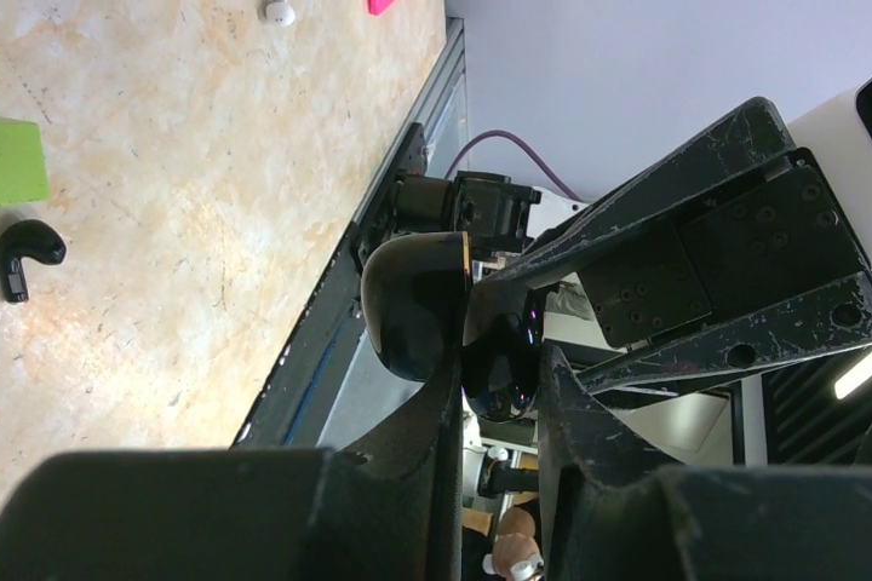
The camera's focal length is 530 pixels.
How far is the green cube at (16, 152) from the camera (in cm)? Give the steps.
Physical span ≈ 2.6 cm
Edges: (16, 120), (16, 203)
Span in the image = 203 - 120 = 83 px
Distance from the camera = focal length · physical span / span in the image = 530 · 2.6 / 83 = 16.6 cm
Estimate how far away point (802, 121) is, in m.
0.184
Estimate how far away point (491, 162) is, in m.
0.896
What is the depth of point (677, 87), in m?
0.724
